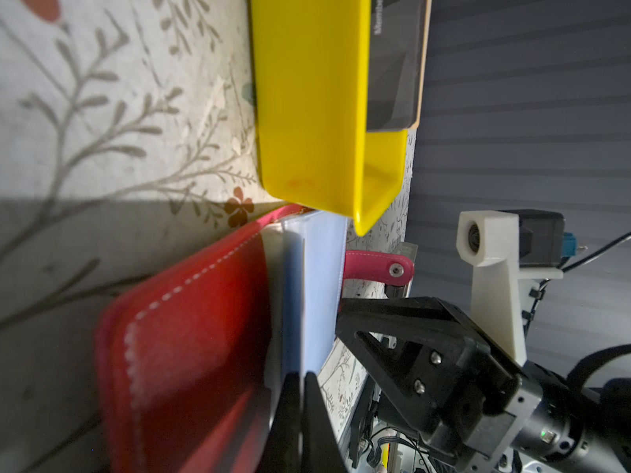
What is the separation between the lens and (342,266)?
0.566 ft

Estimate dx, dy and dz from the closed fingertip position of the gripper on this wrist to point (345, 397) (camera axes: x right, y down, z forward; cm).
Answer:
(3.7, 10.3, 18.2)

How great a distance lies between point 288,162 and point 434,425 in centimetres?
17.4

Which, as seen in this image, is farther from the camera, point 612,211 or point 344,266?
point 612,211

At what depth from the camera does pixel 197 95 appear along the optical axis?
2.78 inches

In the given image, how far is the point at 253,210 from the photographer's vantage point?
9.9cm

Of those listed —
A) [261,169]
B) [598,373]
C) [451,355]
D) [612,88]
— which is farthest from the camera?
[612,88]

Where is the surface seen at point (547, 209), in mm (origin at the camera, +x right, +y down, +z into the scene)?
(444, -49, 539)

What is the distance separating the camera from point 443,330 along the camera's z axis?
167mm

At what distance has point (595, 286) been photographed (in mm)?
527

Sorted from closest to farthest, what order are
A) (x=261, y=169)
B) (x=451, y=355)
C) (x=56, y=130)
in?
1. (x=56, y=130)
2. (x=261, y=169)
3. (x=451, y=355)

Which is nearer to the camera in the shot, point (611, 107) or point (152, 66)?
point (152, 66)

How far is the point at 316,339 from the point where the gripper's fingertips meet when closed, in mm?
53

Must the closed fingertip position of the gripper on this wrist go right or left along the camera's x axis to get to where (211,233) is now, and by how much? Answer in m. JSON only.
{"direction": "left", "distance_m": 0.026}

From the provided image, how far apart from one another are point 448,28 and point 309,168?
662 mm

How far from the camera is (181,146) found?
67mm

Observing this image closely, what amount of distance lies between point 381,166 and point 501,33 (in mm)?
585

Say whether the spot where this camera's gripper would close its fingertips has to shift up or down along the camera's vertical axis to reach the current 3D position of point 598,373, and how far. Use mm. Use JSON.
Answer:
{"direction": "down", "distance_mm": 32}

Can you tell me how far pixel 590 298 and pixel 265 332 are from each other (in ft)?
2.274

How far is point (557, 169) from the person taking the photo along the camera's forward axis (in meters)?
0.524

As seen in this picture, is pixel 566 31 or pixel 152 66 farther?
pixel 566 31

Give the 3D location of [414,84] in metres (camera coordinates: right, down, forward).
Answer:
(0.036, -0.053, 0.101)

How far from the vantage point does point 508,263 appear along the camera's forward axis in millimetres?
164

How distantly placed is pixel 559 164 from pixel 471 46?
0.270 m

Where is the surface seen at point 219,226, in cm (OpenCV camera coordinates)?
(-3.1, -0.3, 8.4)

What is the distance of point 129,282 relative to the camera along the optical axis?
2.33 inches

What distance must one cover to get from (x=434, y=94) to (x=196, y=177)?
0.646 m
